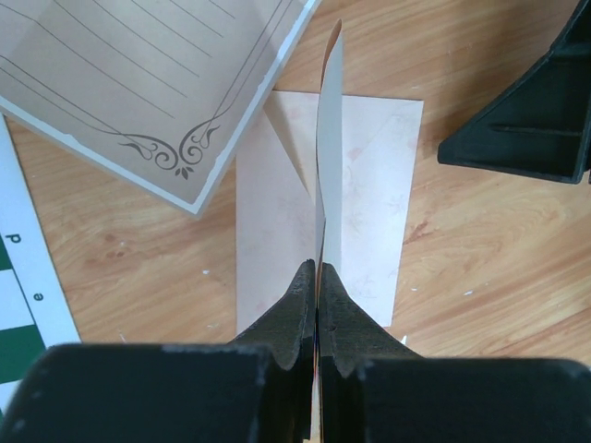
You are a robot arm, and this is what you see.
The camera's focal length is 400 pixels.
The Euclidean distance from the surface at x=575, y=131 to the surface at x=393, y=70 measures 0.10 m.
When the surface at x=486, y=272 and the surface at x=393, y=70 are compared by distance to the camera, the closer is the surface at x=393, y=70.
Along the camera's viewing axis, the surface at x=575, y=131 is 0.19 m out.
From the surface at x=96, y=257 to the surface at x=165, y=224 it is 0.04 m.
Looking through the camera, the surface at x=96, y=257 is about 0.24 m away.
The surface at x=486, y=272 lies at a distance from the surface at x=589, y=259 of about 0.10 m.
